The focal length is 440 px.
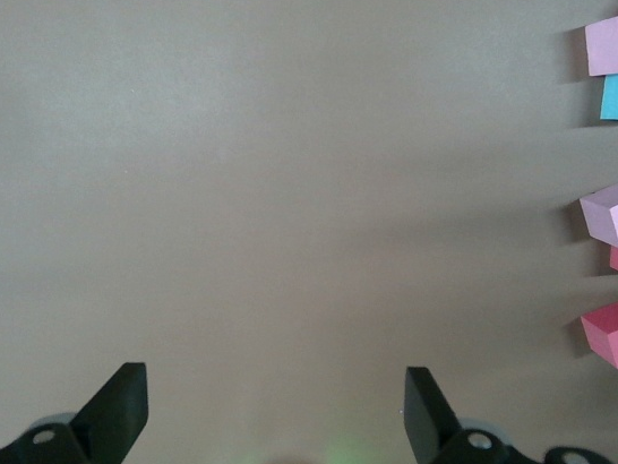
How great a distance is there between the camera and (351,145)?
58.6cm

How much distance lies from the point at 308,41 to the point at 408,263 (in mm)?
329

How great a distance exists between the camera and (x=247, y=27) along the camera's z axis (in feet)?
1.796

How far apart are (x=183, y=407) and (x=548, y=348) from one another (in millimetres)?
566

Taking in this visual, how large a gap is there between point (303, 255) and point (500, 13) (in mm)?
405

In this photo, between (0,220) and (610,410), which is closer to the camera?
(0,220)

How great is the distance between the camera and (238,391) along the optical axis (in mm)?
677

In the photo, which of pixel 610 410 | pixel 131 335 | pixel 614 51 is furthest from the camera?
pixel 610 410

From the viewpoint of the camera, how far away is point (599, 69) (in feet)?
1.793

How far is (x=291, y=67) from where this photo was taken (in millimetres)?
560

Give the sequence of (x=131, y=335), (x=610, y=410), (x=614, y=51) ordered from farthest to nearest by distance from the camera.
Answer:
(x=610, y=410) > (x=131, y=335) > (x=614, y=51)

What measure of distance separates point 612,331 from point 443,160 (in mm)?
331

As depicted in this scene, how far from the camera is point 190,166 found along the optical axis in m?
0.591

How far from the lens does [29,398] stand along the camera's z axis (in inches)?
26.61

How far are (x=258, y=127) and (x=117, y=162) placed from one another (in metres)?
0.198

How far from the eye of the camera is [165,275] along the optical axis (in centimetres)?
62.9

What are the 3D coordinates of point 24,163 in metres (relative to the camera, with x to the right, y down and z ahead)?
(-0.387, -0.093, 0.586)

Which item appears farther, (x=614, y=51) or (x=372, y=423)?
(x=372, y=423)

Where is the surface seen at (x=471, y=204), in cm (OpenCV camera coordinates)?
(22.5, -3.9, 60.9)

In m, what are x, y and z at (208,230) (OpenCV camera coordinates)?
(-0.140, -0.003, 0.613)

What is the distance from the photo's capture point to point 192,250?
620mm

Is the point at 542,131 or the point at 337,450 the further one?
the point at 337,450

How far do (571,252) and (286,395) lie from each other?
0.469 m
